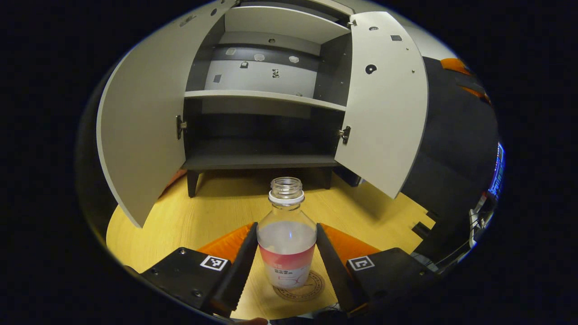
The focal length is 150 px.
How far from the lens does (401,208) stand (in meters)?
0.383

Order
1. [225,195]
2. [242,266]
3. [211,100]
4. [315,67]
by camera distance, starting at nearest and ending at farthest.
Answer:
[242,266]
[225,195]
[211,100]
[315,67]

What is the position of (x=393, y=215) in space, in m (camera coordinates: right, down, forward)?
(0.338, 0.187, 0.347)

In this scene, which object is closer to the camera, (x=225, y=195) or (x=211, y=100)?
(x=225, y=195)

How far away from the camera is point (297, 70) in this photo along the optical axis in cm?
52.7

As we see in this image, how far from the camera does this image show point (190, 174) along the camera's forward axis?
11.58 inches

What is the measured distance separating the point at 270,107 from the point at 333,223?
1.657 ft

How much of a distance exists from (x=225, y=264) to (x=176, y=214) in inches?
11.85

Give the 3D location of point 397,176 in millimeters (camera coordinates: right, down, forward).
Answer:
(226, 27, 238)

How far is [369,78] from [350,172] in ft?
1.260

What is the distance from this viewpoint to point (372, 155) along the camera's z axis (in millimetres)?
305

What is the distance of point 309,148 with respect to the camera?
510 mm

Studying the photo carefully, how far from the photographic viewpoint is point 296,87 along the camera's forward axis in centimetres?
57.4

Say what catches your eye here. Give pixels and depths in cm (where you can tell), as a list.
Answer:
- smooth wooden table (212, 212): 29.2 cm
- flat round coaster (311, 289)

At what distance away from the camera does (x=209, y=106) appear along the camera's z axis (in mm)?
446

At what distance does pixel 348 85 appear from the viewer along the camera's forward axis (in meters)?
0.379

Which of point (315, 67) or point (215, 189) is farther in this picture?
point (315, 67)

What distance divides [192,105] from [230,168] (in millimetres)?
238
